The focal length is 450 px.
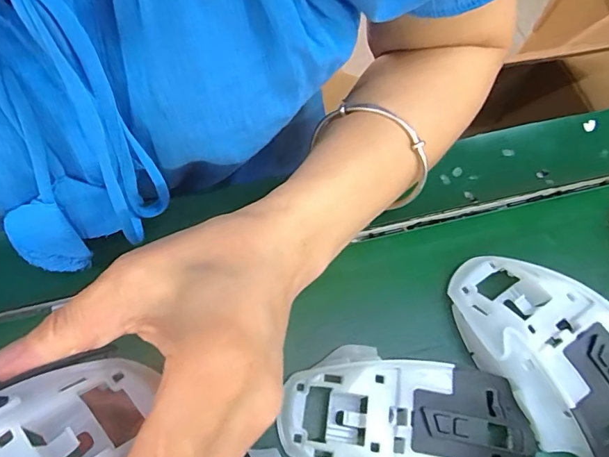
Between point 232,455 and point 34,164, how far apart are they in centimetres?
14.6

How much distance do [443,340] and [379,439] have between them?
7.6 cm

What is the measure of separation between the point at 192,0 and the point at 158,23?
15 mm

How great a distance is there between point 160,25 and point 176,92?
0.029 metres

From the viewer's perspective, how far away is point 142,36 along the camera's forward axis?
6.47 inches

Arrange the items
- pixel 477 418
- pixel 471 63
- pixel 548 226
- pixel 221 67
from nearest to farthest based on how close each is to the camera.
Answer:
1. pixel 221 67
2. pixel 477 418
3. pixel 471 63
4. pixel 548 226

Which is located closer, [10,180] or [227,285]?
[227,285]

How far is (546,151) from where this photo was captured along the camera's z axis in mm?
305

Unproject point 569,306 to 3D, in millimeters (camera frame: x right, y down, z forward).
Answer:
(130, 39, 230)

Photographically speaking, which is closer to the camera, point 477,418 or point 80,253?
point 477,418

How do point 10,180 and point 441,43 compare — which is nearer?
point 10,180

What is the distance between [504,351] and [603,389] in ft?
0.141

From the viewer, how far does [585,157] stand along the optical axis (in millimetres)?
305

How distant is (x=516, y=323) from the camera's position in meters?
0.225

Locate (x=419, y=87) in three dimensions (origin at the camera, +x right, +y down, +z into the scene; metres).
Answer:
(0.063, -0.078, 0.252)

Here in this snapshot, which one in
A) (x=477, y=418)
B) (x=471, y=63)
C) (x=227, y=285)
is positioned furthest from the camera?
(x=471, y=63)

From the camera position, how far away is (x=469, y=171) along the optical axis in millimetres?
292

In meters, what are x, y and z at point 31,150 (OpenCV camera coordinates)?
(-0.115, -0.033, 0.184)

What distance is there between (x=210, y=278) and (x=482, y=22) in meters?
0.211

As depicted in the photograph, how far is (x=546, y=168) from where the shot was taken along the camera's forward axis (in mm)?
297

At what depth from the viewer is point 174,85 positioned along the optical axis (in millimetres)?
180

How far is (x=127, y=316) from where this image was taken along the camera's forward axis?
15.1 centimetres

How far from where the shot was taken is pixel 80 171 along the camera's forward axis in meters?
0.206
